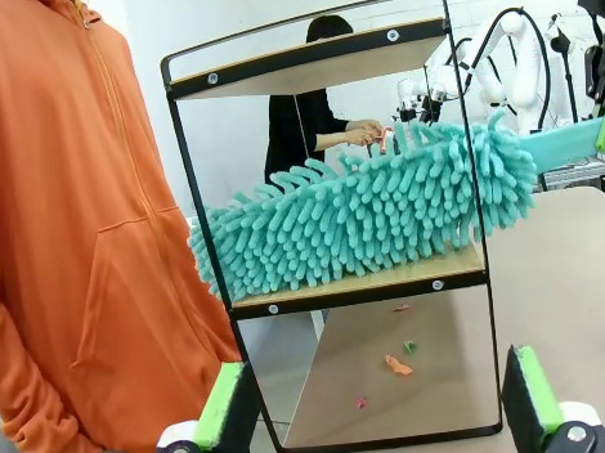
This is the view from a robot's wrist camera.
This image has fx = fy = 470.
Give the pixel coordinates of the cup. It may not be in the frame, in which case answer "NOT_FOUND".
NOT_FOUND
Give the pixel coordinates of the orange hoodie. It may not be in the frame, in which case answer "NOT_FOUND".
(72, 206)
